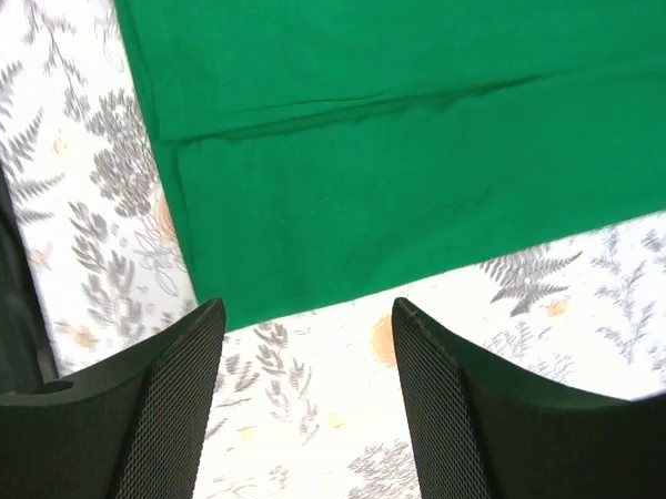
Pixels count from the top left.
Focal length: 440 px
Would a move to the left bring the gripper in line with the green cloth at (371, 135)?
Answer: No
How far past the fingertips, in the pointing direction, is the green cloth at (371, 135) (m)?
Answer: 0.165 metres
